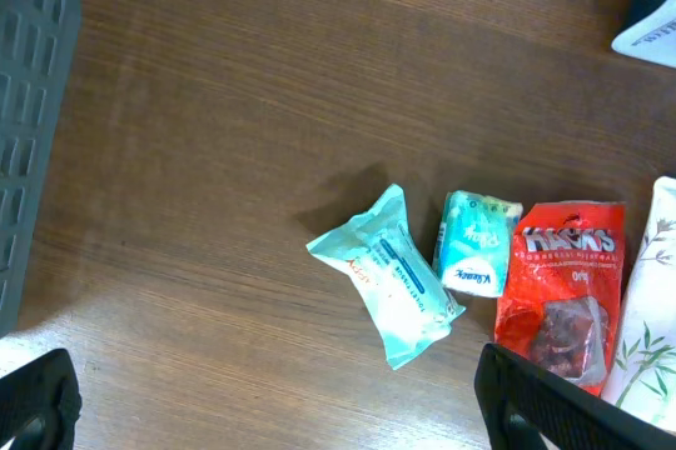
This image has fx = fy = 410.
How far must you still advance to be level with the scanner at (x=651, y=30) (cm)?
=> Approximately 24.5 centimeters.
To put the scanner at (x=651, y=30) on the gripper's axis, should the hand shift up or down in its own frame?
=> Move the gripper up.
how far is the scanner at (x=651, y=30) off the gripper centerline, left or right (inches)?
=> Just about 10.3 inches right.
